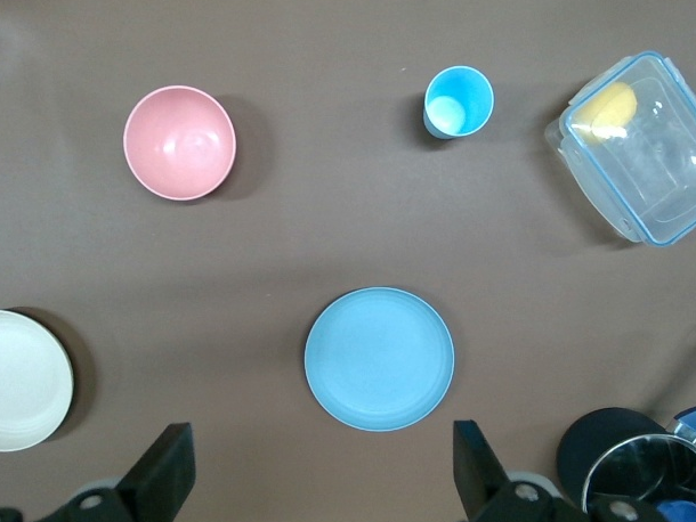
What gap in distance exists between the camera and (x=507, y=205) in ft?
1.907

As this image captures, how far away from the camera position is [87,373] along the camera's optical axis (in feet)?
2.035

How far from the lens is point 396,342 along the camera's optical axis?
1.978 feet

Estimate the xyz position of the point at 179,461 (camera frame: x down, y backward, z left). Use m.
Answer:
(0.063, -0.138, 0.053)

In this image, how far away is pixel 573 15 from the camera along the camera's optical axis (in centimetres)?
55.2

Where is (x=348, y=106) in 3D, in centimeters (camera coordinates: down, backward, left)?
(-20.0, -57.3, -0.1)

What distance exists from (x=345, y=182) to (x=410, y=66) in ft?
0.555

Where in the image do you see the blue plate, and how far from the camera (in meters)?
[380, 358], 0.605 meters

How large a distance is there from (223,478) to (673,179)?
71.7cm

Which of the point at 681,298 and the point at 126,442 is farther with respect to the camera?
the point at 126,442

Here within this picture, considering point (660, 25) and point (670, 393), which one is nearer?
point (660, 25)

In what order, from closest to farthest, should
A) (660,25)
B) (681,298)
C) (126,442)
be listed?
1. (660,25)
2. (681,298)
3. (126,442)

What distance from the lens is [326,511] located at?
63.4cm

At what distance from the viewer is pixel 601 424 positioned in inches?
22.74

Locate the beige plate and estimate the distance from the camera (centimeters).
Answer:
(21, 378), 59.9 centimeters

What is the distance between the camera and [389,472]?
0.626m

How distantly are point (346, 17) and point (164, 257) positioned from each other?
39.3 cm

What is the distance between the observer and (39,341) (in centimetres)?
59.4

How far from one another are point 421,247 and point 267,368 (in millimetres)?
270
